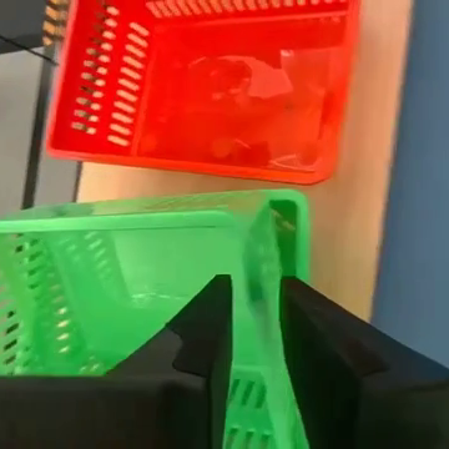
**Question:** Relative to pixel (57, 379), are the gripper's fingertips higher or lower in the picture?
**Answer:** higher

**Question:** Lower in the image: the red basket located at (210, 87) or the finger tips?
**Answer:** the finger tips

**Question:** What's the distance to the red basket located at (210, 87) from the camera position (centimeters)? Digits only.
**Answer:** 25.6

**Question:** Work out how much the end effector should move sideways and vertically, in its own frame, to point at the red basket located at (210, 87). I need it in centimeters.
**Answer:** 1.7 left and 5.2 up

